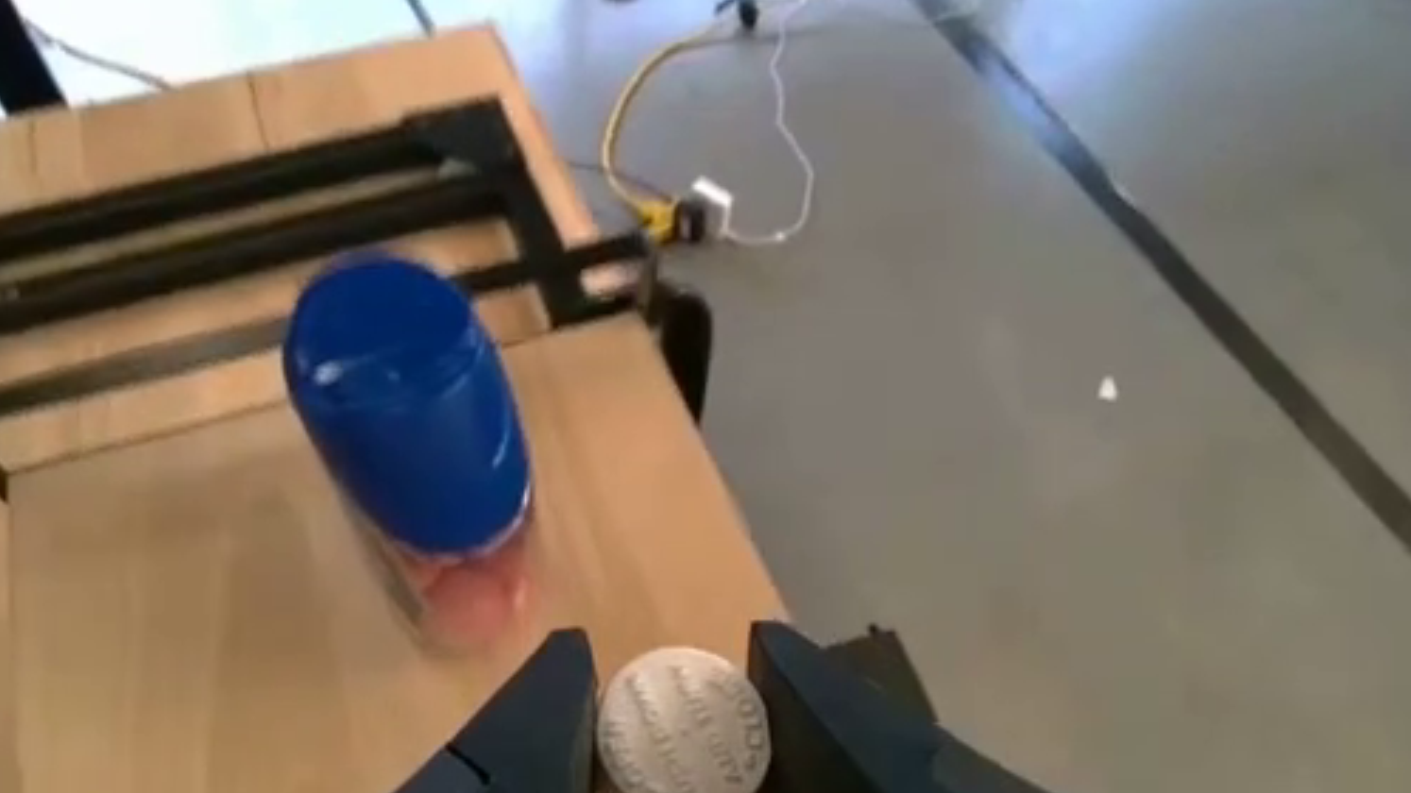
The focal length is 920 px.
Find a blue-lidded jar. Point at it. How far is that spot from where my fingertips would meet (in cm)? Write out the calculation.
Where the fingertips would meet: pixel (676, 662), depth ≈ 10.9 cm
Blue-lidded jar: pixel (395, 378), depth ≈ 16.9 cm
Ahead = object depth - fingertip depth = 16.9 - 10.9 = 6.0 cm
Right of the fingertips ≈ -4.6 cm
Down from the fingertips ≈ -4.2 cm
Distance = √(ahead² + right² + down²) = √(6.0² + (-4.6)² + (-4.2)²) = 8.6 cm
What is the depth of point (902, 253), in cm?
168.9
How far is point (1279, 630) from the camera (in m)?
1.307
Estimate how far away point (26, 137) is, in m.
0.560
